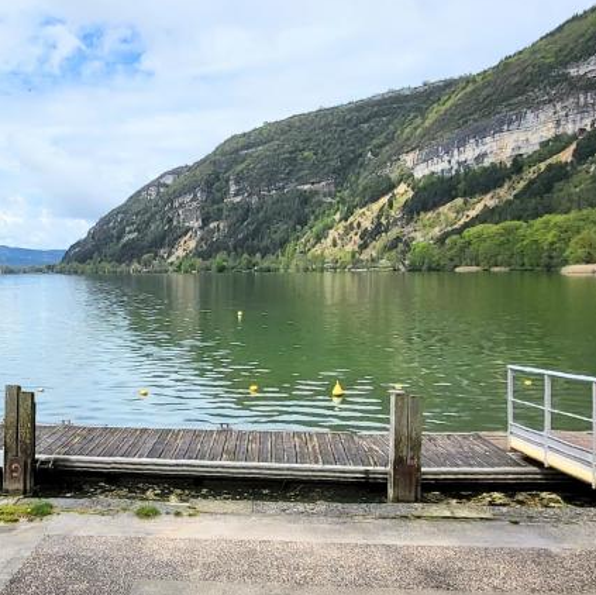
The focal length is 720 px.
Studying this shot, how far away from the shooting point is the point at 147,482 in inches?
541

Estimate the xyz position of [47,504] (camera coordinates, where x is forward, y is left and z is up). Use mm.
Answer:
(9273, 3310, -2733)

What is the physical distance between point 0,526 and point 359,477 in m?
6.89

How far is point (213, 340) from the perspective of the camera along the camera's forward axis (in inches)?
1779

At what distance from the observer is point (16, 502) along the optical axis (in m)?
9.48

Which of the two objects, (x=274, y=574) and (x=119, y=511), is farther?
(x=119, y=511)

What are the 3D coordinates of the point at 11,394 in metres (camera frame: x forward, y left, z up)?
(11.62, 4.78, -1.63)

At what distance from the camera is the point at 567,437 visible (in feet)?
50.4

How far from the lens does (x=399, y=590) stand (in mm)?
7056

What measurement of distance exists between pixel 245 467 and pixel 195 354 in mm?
25793

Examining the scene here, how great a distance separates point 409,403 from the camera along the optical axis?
1105 cm

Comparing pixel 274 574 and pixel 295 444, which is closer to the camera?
pixel 274 574

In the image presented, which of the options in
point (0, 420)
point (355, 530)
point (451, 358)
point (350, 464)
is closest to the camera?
point (355, 530)

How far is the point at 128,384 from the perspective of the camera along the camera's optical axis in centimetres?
3051

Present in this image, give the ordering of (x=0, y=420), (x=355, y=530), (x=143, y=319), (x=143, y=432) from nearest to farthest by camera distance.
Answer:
(x=355, y=530), (x=143, y=432), (x=0, y=420), (x=143, y=319)

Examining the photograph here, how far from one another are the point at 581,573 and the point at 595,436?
5.00 metres

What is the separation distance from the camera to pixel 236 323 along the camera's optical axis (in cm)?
5619

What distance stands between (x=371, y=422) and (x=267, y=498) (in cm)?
1052

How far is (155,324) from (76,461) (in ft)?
144

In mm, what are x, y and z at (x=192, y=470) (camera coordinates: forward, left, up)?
(13749, 2045, -3324)

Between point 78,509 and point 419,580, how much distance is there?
452 centimetres

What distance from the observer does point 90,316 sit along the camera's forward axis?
6767 centimetres

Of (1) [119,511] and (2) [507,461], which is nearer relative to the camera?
(1) [119,511]
